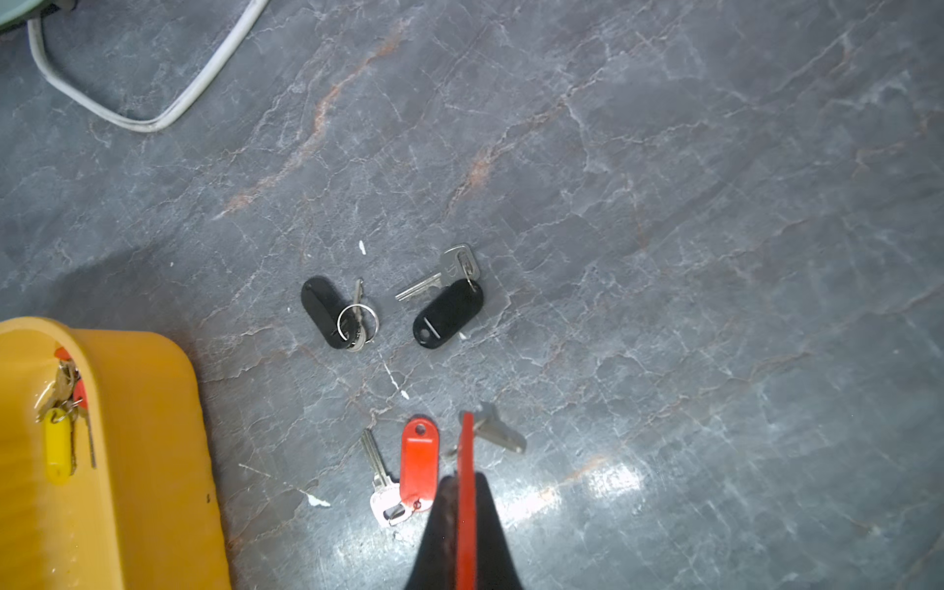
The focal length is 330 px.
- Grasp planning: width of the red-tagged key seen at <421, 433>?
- 2.2cm or so.
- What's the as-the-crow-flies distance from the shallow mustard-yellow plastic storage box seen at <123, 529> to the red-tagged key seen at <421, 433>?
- Around 14.5cm, point to point.
